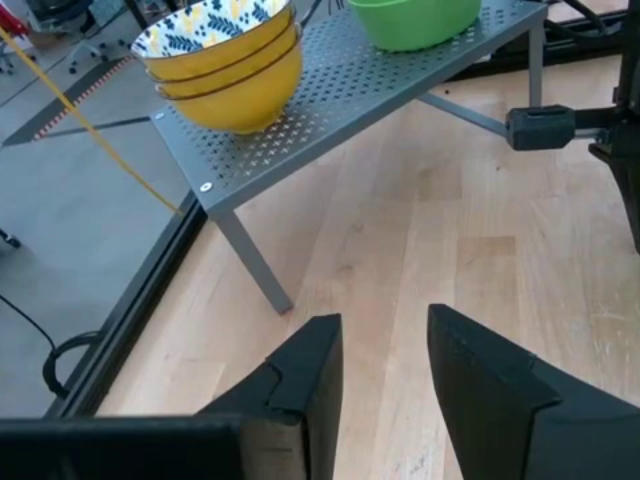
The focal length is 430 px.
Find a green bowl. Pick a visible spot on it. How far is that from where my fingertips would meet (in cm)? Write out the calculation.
Where the fingertips would meet: pixel (379, 319), depth: about 11.0 cm
Green bowl: pixel (408, 24), depth: about 33.2 cm
Ahead = object depth - fingertip depth = 33.2 - 11.0 = 22.2 cm
Right of the fingertips: about 4.3 cm
Down from the fingertips: about -18.9 cm
Straight-line distance = sqrt(ahead^2 + right^2 + down^2) = sqrt(22.2^2 + 4.3^2 + (-18.9)^2) = 29.5 cm
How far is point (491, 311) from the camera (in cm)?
32.5
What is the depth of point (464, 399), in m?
0.080
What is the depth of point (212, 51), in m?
0.268
